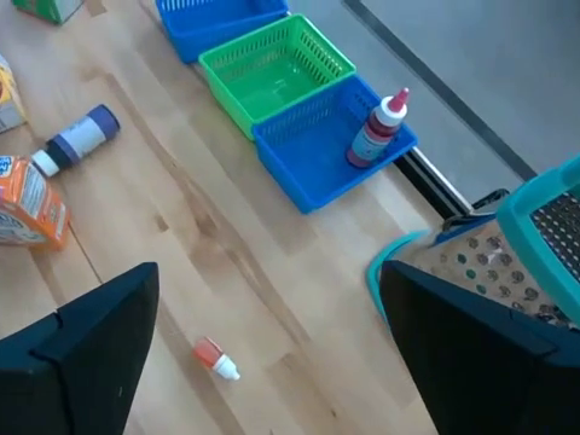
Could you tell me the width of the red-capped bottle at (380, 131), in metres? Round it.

approximately 0.03 m

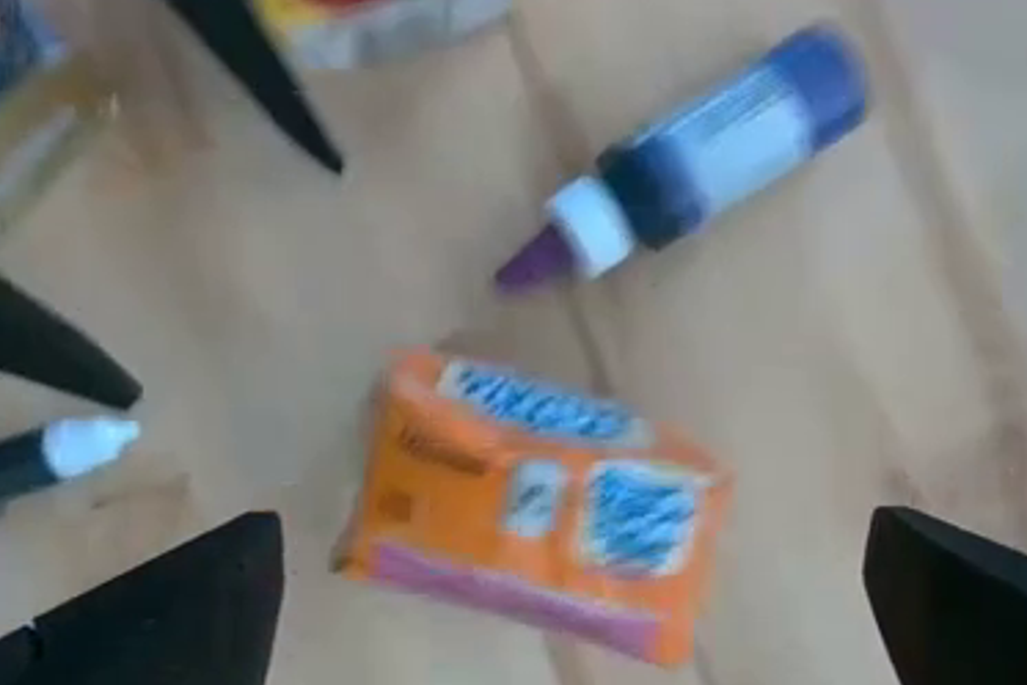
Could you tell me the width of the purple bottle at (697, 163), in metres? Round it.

approximately 0.03 m

